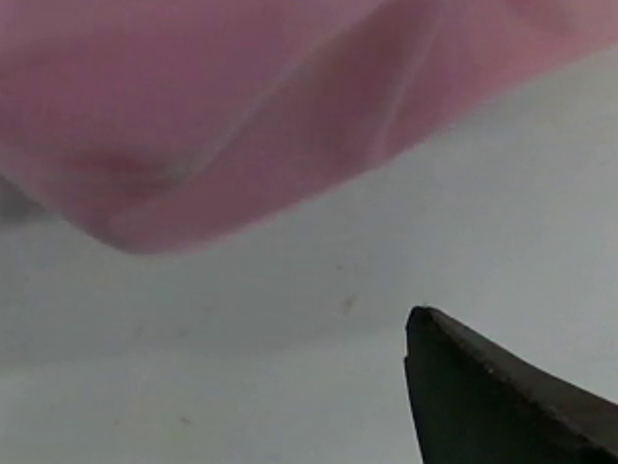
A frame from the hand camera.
How far from the camera would you say the spot at [141, 445] is? Round it. Reply in plain English. -> Its depth is about 0.22 meters.
Is the spot at [283, 245] in excess of 0.26 meters from the lens? Answer yes or no. -> no
Which of the spot at [83, 364] or the spot at [490, 307] is the shorter distance from the camera? Reply in plain English. -> The spot at [83, 364] is the nearer one.
Which would the camera see as farther away: the spot at [565, 417] or the spot at [160, 324]? Reply in plain English. -> The spot at [160, 324] is further.
